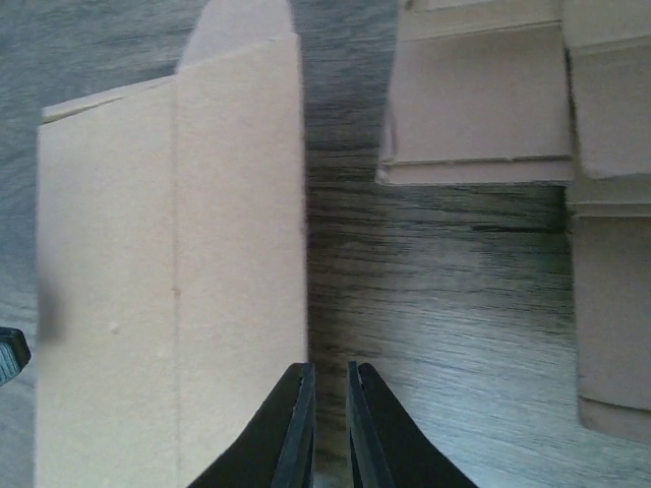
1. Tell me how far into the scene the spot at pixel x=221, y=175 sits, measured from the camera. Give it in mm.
139 mm, roughly.
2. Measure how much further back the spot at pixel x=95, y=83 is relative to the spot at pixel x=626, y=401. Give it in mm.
Depth difference is 149 mm.
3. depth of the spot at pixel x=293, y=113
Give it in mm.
Looks like 128 mm.
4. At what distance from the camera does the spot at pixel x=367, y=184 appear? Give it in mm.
It's roughly 166 mm from the lens.
